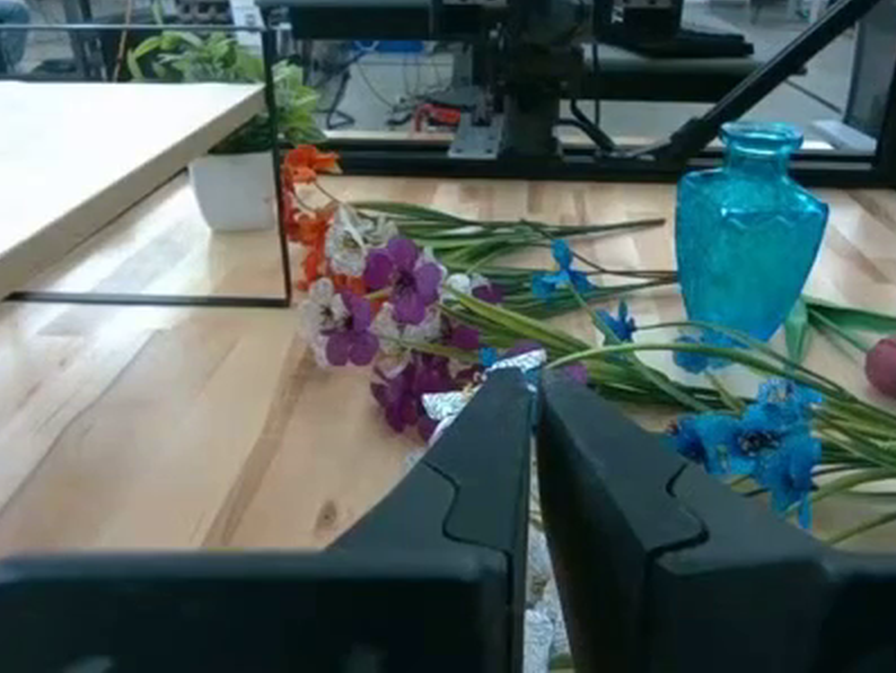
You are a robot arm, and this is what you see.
Measured across, the vase seen at column 748, row 217 comes to 3.3 inches.
From one end to the other, the vase seen at column 748, row 217 is roughly 4.8 inches.
